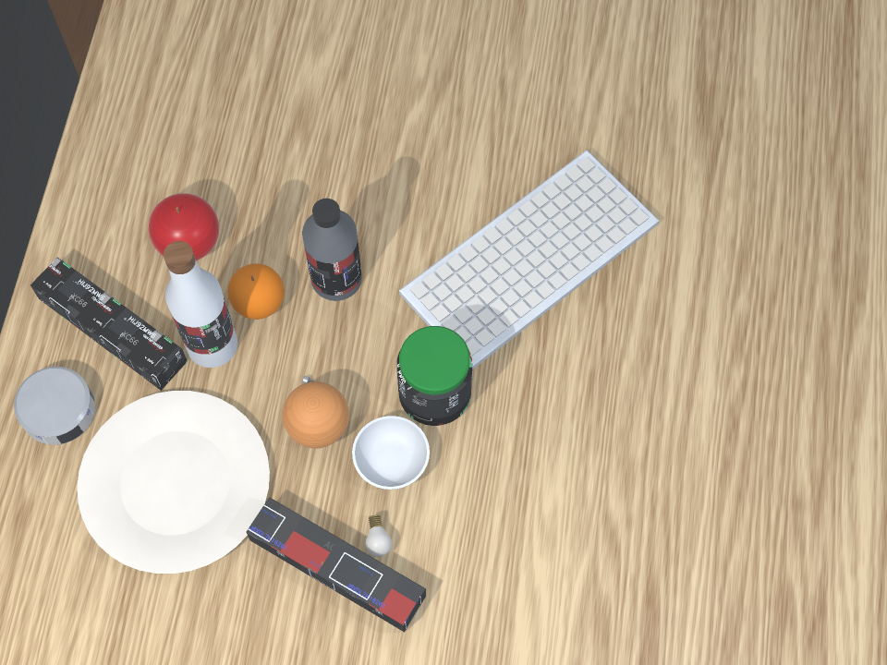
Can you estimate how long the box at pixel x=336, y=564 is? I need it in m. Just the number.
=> 0.2
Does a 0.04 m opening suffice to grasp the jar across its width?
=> No
